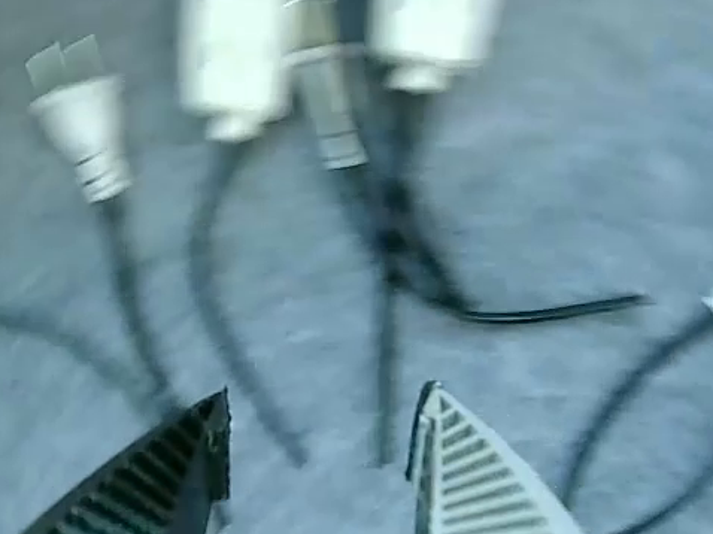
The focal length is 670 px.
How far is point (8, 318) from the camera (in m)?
0.256
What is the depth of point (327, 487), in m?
0.255
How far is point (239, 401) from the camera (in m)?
0.252
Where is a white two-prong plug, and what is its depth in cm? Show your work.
Pixel: (78, 108)
Endpoints: (46, 48), (129, 184)
Size in the image = sqrt((129 - 46)^2 + (184 - 48)^2) = 159 px
Actual size: about 5.5 cm
Distance = focal length * actual size / size in the image = 670 * 5.5 / 159 = 23.2 cm
